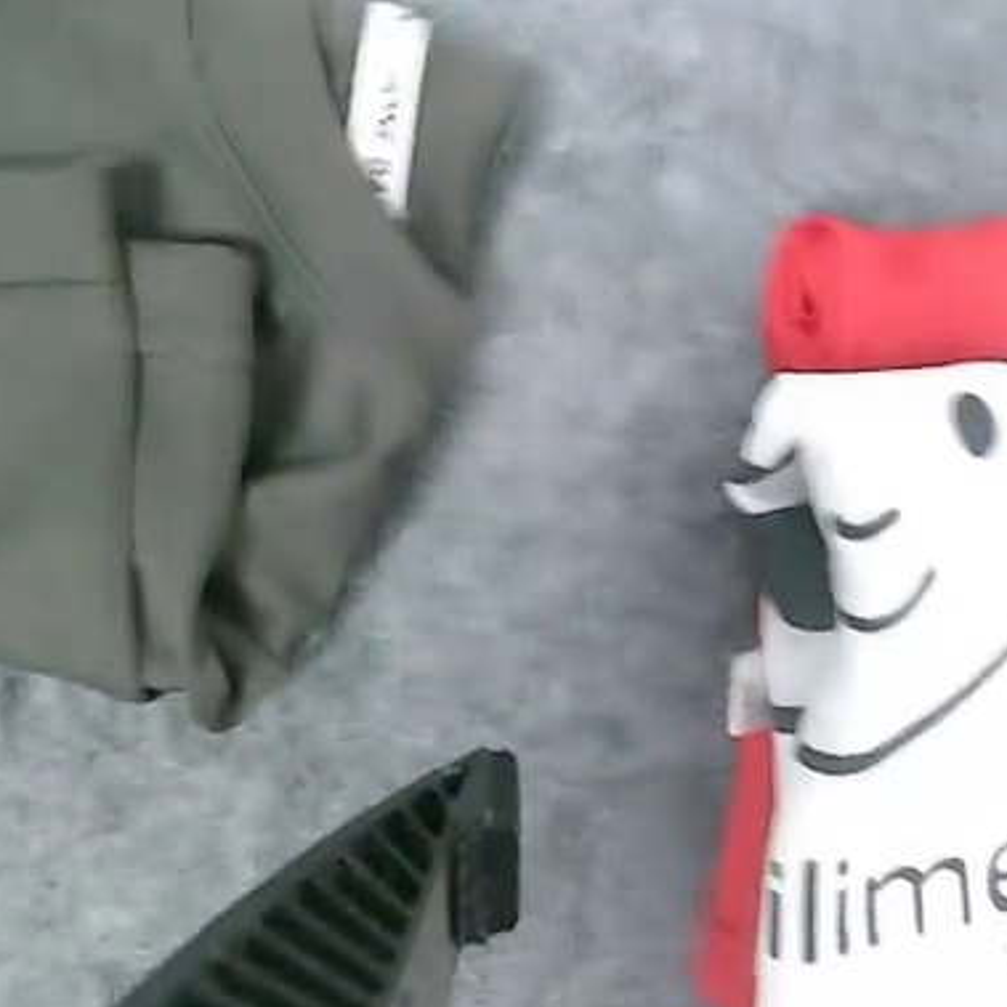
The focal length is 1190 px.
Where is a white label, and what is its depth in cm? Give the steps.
Pixel: (397, 35)
Edges: (374, 183), (398, 7)
Size in pixels = sqrt((398 - 374)^2 + (183 - 7)^2) = 178 px
True size ≈ 3.0 cm
Distance from the camera = focal length * true size / size in pixels = 1190 * 3.0 / 178 = 20.1 cm
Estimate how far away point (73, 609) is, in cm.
19.5
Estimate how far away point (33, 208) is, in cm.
19.1
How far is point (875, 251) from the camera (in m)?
0.21
